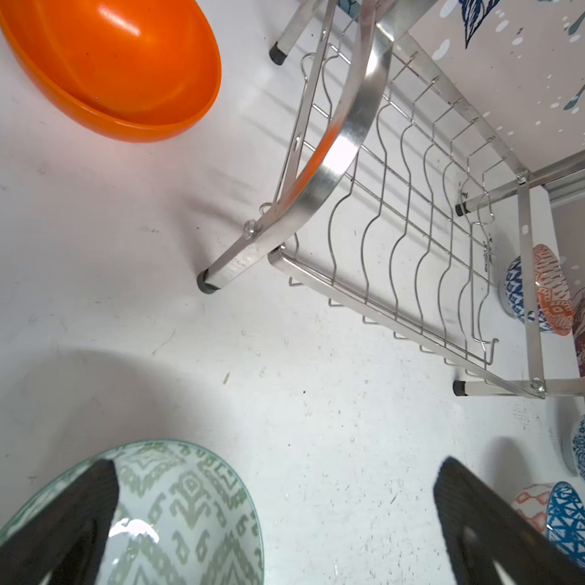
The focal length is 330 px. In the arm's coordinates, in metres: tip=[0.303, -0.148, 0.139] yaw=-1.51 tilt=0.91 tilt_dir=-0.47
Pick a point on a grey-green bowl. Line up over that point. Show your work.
Grey-green bowl: pixel (182, 506)
Spot straight below the gripper: (184, 442)
Error right in the image ≈ 0.016 m
Error up in the image ≈ -0.037 m
Image right, in the arm's axes = (cos(yaw), sin(yaw)) = (cos(-1.51), sin(-1.51)) = (0.061, -0.998)
Image up, in the arm's axes = (-sin(yaw), cos(yaw)) = (0.998, 0.061)
Move = error right × image right + error up × image up = 0.016 × (0.061, -0.998) + (-0.037) × (0.998, 0.061) = (-0.036, -0.018) m
Goal = tip + move = (0.303, -0.148) + (-0.036, -0.018) = (0.267, -0.166) m
Length of the move = √((-0.036)² + (-0.018)²) = 0.040 m
Lined up to begin with (within 0.02 m)? 0.040 ≥ 0.02, so no
